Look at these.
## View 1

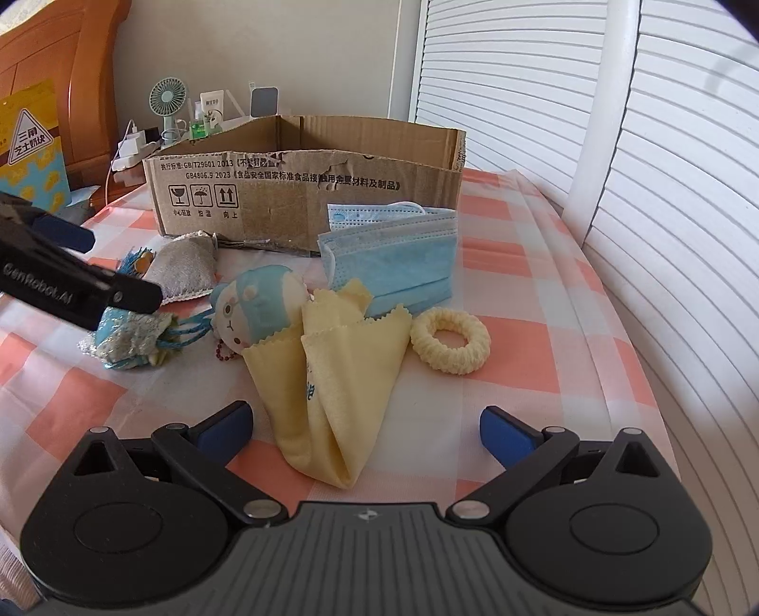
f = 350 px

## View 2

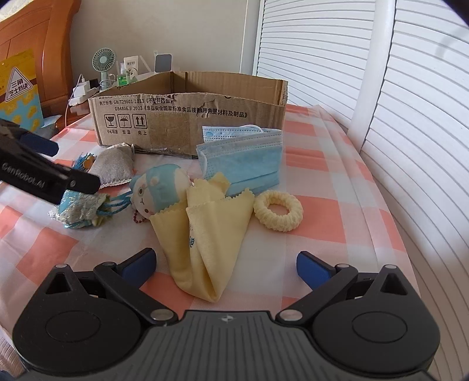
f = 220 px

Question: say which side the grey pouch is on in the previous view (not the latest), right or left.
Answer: Left

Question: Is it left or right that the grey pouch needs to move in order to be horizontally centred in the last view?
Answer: Right

